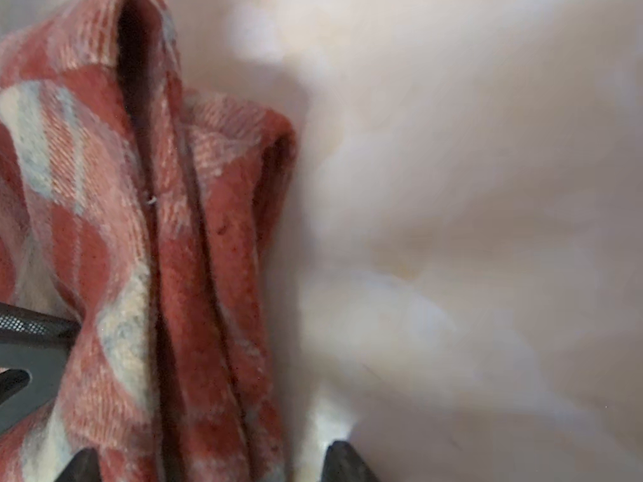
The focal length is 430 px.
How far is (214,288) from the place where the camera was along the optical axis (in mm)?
102

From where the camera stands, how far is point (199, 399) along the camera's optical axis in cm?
10.0

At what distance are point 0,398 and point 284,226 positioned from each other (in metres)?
0.124

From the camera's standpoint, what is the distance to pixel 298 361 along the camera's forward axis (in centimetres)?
10.9

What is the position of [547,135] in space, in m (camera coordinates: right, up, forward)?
(0.034, 0.016, 0.079)

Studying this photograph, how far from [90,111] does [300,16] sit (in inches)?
2.19

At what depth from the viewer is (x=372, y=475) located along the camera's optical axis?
8.8cm

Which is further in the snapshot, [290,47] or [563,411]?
[290,47]

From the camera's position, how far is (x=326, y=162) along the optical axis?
10.1 cm

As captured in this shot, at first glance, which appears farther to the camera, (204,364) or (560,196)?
(204,364)

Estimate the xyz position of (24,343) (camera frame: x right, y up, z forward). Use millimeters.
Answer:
(-106, -35, 134)

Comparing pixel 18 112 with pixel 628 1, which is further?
pixel 18 112

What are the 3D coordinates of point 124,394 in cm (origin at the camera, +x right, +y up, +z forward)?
(-4.9, -3.6, 9.9)

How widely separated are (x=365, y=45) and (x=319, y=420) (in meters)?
0.080

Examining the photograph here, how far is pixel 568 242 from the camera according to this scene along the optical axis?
0.079 meters

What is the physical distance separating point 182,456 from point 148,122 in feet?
0.256

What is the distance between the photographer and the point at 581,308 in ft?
0.260

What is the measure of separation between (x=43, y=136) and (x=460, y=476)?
0.129 meters

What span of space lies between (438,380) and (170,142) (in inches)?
2.92

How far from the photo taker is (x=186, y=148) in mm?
98

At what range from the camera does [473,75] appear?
0.275ft
